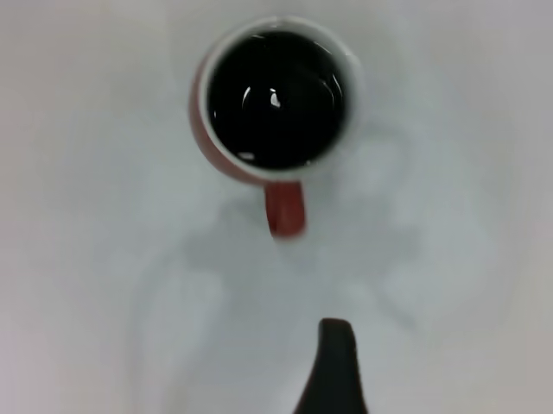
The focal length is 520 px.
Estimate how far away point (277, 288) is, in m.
0.381
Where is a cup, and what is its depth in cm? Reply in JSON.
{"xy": [285, 207], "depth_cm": 32.0}
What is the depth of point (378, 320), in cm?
39.5
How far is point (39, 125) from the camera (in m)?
0.345
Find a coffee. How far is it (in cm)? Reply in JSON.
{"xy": [277, 92], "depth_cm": 31.8}
